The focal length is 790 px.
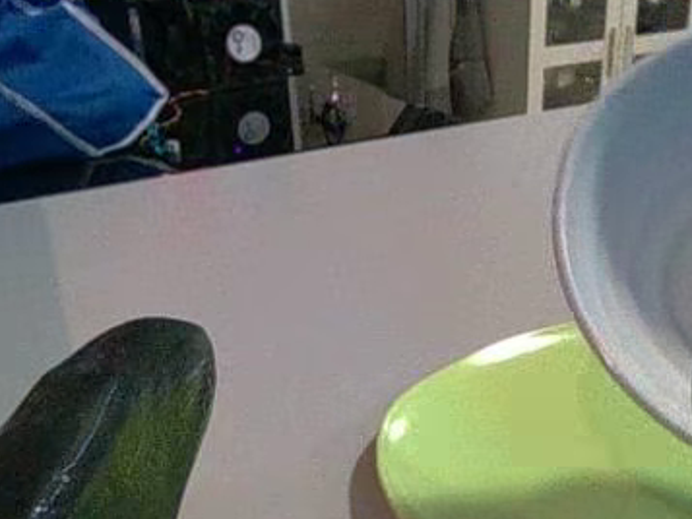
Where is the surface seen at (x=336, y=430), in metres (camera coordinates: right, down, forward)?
(-0.004, 0.075, 0.346)

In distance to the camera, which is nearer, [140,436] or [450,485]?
[140,436]

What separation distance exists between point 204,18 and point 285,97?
0.463ft

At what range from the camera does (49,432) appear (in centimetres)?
7.1

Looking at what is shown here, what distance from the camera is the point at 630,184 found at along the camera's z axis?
24.9cm

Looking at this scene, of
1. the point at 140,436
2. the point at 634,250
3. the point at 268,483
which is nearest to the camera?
the point at 140,436

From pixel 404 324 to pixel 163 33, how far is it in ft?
2.424

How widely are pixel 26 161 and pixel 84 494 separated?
0.781 m

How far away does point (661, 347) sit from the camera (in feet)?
0.806

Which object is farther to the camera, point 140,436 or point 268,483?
point 268,483

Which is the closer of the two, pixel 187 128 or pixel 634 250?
pixel 634 250

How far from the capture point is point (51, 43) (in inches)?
31.14

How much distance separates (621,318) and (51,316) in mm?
344

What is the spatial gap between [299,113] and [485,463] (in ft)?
2.722

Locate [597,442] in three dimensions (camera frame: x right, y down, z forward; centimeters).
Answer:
(10.3, 7.5, 31.5)

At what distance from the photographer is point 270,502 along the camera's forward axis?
1.011 ft

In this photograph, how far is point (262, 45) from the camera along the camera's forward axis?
1026 millimetres

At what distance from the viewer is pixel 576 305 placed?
219mm

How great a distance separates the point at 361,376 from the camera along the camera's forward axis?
38.4 centimetres

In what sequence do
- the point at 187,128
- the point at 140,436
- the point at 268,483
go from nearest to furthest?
the point at 140,436, the point at 268,483, the point at 187,128

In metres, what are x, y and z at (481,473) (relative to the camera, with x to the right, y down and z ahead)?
(0.053, 0.083, 0.301)

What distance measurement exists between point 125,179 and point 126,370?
762mm

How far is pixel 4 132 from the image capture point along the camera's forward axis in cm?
76.2
